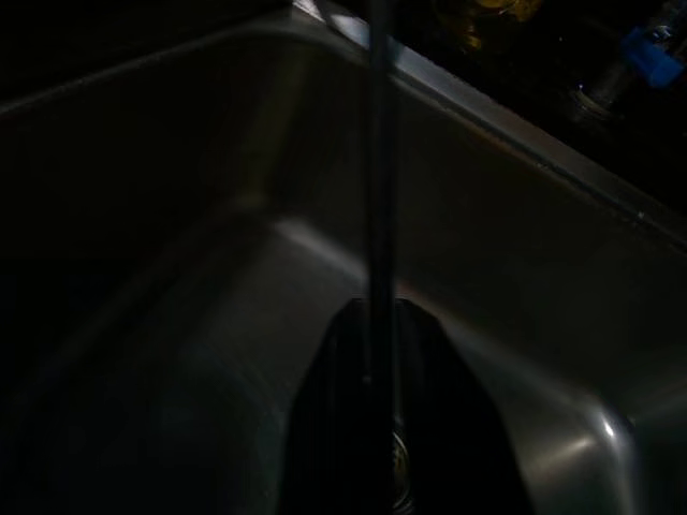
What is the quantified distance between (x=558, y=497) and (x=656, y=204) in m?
0.264

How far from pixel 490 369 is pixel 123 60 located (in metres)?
0.399

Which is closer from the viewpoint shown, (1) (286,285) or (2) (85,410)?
(2) (85,410)

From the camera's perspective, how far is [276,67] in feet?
1.060

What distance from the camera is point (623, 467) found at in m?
0.387

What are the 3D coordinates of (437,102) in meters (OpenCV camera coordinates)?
(0.078, -0.117, 0.348)

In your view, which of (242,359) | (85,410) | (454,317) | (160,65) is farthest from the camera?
(454,317)

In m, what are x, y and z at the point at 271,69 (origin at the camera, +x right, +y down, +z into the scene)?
(-0.051, -0.132, 0.321)

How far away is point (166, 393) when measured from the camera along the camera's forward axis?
1.057 ft

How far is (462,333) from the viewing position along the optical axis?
0.439 metres

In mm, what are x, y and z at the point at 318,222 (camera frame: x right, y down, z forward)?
(-22, -25, 435)

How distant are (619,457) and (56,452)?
45.7 cm

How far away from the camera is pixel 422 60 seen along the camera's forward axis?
0.350 meters

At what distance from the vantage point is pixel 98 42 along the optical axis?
0.200m

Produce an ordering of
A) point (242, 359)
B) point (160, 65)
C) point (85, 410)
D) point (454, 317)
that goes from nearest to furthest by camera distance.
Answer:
point (160, 65)
point (85, 410)
point (242, 359)
point (454, 317)

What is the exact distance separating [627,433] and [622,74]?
319 mm

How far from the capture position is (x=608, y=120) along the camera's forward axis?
0.363 m

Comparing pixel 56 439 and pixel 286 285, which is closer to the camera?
pixel 56 439

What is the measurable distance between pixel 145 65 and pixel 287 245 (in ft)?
0.763

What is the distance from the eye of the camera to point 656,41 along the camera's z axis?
1.020ft

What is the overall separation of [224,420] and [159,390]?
54 mm

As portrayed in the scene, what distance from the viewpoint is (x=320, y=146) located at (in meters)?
0.379
